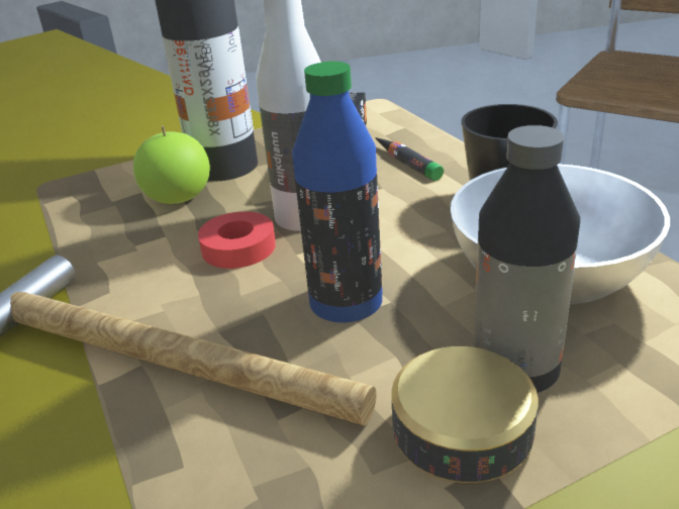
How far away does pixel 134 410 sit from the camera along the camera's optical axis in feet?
1.517

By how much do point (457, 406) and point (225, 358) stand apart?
15.8 centimetres

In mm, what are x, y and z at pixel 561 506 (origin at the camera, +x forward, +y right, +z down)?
(378, 120, 137)

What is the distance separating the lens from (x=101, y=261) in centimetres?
62.6

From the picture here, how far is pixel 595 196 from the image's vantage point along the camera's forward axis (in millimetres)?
575

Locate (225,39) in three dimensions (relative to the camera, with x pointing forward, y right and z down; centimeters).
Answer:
(67.8, -11.1, -20.9)

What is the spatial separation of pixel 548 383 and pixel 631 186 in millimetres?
193

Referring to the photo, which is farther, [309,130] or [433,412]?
[309,130]

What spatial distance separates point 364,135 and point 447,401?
0.182 metres

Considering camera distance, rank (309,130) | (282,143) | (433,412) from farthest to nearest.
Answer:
(282,143), (309,130), (433,412)

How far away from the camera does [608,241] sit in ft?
1.840

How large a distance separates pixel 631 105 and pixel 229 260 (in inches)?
55.09

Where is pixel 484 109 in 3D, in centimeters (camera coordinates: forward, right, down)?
(65.1, 13.5, -13.6)

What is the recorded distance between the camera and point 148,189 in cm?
67.8

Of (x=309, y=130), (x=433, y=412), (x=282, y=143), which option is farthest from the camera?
(x=282, y=143)

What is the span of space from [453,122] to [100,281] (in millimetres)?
2412

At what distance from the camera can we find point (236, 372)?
457 mm

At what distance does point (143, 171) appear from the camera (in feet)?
2.197

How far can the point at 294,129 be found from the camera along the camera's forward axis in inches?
23.27

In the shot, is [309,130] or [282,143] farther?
[282,143]

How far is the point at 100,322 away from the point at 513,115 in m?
0.410

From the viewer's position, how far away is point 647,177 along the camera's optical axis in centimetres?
233.5
